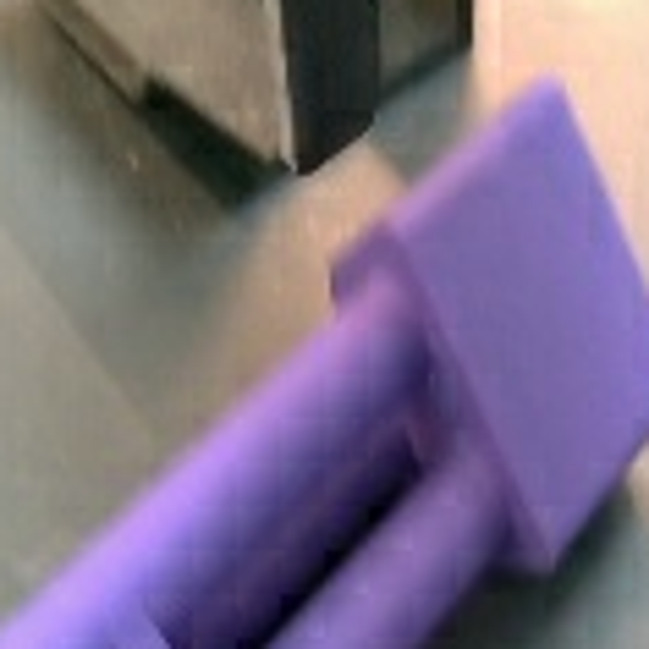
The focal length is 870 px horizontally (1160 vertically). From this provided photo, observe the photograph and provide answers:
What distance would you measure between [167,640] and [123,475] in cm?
6.8

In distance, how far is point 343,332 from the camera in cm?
13.9

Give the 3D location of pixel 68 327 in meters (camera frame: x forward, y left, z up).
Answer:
(0.215, 0.060, -0.001)

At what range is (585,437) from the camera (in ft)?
0.475

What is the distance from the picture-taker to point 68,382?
0.204m

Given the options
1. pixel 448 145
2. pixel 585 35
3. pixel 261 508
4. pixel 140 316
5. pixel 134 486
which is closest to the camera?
pixel 261 508

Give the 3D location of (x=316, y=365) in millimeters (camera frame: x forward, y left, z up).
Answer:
(137, 1, -5)

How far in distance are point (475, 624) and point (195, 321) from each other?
0.090m

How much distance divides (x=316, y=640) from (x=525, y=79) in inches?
6.48

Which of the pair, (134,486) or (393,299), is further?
(134,486)

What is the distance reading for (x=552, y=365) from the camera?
144 millimetres

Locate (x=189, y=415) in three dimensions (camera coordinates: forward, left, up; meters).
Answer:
(0.195, 0.029, -0.015)

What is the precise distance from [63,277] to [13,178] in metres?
0.038

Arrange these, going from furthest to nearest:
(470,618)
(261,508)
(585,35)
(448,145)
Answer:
(585,35)
(448,145)
(470,618)
(261,508)

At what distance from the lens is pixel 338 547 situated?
15.8 cm

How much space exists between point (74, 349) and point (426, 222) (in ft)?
0.345

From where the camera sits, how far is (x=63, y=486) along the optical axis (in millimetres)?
187

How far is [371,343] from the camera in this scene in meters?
0.138

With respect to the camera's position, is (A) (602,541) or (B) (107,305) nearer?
(A) (602,541)

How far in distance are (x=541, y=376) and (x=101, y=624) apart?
0.246 feet

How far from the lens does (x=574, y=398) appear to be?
14.5 centimetres

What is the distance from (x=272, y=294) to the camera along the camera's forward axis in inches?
8.43
